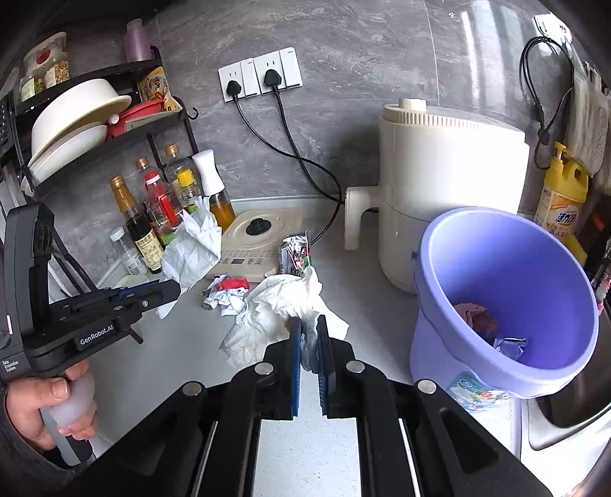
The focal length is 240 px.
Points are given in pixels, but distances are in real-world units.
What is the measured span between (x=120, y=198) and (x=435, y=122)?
21.85 inches

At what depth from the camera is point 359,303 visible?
1.122ft

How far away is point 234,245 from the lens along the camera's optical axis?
46.4 centimetres

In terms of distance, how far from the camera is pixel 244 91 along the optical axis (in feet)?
1.251

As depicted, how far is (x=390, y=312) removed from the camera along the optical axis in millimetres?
318

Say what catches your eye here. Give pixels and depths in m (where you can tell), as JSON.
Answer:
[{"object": "crumpled white tissue", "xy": [273, 312], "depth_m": 0.127}, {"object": "cream air fryer", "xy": [446, 180], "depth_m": 0.203}, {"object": "purple bucket", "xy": [507, 289]}, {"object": "foil snack bag", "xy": [295, 253], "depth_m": 0.372}]

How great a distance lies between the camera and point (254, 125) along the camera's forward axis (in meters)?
0.440

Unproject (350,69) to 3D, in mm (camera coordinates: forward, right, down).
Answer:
(319, 83, -353)

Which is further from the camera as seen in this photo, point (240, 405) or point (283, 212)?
point (283, 212)

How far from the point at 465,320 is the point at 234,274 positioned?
360 millimetres

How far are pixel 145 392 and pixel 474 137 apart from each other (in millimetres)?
532

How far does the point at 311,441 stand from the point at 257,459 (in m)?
0.065

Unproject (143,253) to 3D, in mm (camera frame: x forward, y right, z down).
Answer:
(445, -370, -20)

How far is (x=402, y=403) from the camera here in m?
0.062

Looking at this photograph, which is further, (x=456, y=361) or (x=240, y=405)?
(x=456, y=361)

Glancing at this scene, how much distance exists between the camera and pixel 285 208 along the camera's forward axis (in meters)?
0.547

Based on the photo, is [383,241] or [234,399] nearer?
[234,399]

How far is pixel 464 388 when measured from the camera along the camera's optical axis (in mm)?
130
